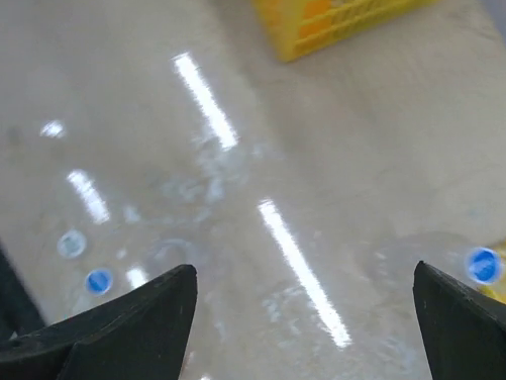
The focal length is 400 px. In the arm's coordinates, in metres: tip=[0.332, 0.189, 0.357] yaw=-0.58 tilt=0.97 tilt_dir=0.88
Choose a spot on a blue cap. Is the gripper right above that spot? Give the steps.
Blue cap: at (484, 265)
Where the gripper would land: (259, 261)
Gap right in the picture: about 0.173 m
Gap up in the picture: about -0.001 m
Picture right, in the arm's axes = (cos(yaw), sin(yaw)) = (cos(-0.58), sin(-0.58)) = (0.836, -0.548)
Picture up, in the arm's axes = (-sin(yaw), cos(yaw)) = (0.548, 0.836)
Move = gap right * picture right + gap up * picture up = 0.173 * (0.836, -0.548) + (-0.001) * (0.548, 0.836) = (0.144, -0.096) m
Target = tip + move = (0.332, 0.189) + (0.144, -0.096) = (0.476, 0.093) m
Length of the move = sqrt(0.144^2 + (-0.096)^2) = 0.173 m
Lined up (within 0.02 m)? 0.173 >= 0.02, so no
